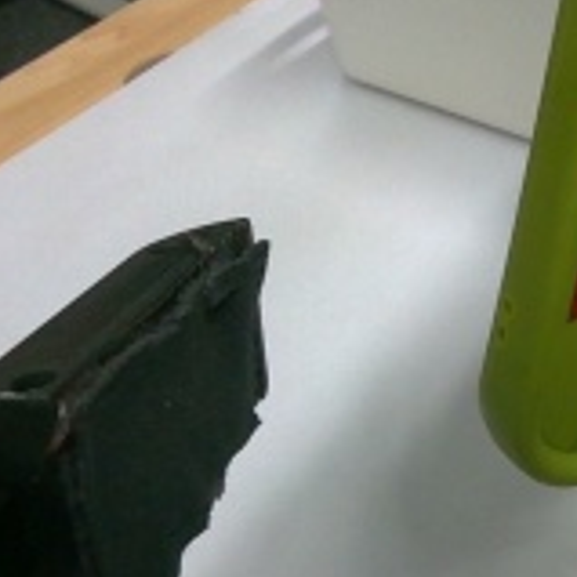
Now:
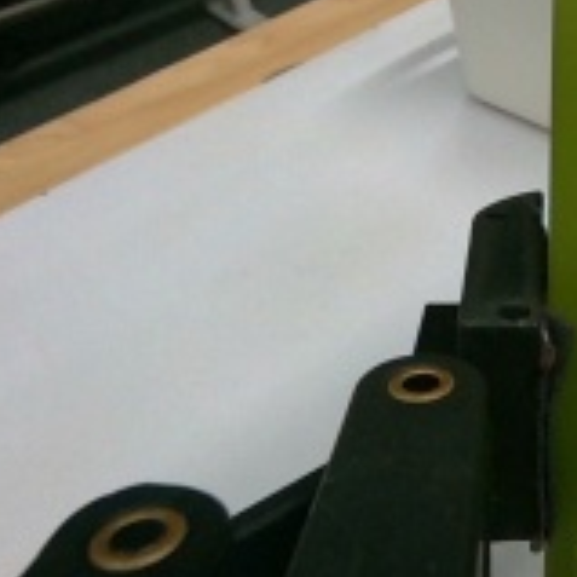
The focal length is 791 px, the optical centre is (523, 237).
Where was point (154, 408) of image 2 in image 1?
hidden
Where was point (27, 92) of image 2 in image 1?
out of view
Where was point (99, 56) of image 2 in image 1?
out of view
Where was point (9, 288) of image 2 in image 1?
out of view
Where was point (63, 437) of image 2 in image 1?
out of view
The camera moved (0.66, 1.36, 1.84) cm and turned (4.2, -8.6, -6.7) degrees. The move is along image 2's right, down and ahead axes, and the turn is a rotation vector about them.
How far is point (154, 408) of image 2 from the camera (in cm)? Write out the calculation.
Same point in image 1: hidden, so can't triangulate
Estimated depth: about 27.0 cm
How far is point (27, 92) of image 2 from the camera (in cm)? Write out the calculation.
Same point in image 1: out of view, so can't triangulate
Estimated depth: about 166.5 cm
